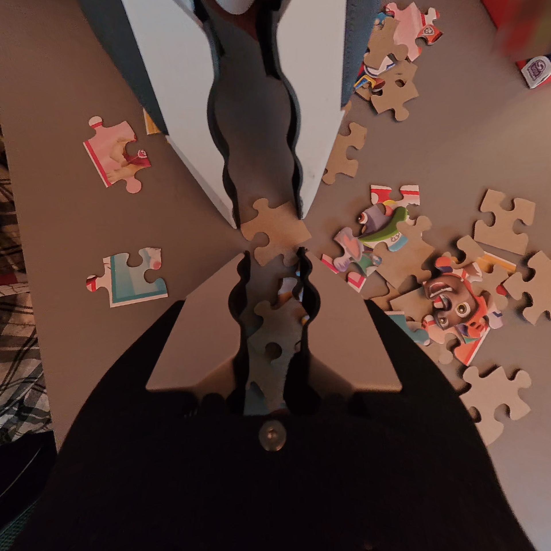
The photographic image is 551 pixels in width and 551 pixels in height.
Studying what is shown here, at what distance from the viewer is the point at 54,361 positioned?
5.78 inches

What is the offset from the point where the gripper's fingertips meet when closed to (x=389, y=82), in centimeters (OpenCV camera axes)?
(8.3, -12.6, 1.7)

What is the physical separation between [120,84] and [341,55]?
0.169 metres

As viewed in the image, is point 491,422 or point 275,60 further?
point 491,422

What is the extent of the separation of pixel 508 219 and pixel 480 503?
0.615 feet

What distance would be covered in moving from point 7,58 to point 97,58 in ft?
0.213

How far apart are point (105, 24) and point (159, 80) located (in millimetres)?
19

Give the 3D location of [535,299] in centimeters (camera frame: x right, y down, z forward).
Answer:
(17.2, 1.6, 15.3)

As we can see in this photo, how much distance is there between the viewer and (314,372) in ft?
0.235

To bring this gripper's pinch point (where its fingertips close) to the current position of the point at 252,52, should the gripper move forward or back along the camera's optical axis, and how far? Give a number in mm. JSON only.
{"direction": "forward", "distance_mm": 19}

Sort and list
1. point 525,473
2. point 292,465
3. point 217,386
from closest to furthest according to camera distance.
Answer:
point 292,465 < point 217,386 < point 525,473

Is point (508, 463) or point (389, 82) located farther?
point (389, 82)

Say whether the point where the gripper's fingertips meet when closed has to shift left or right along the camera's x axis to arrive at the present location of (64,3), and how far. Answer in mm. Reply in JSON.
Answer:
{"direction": "left", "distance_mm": 159}

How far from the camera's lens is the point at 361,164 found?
0.164 metres

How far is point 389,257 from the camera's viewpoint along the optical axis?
15.5 cm

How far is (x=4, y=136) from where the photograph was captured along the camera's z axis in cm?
16.2

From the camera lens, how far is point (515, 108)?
17.0 centimetres

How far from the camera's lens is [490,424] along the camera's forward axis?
0.145 m

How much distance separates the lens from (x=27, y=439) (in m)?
0.333

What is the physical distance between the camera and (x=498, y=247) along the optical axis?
158mm

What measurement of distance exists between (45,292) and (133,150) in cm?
11.1

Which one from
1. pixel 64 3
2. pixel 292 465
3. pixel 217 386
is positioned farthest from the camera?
pixel 64 3

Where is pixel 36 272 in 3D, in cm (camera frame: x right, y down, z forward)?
(-15.8, -0.2, 15.3)

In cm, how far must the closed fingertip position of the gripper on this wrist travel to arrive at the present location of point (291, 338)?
5.6

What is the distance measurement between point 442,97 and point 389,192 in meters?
0.085

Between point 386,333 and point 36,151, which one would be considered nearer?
point 386,333

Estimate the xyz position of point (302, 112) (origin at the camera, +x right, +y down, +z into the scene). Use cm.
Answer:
(1.2, -7.1, 10.1)
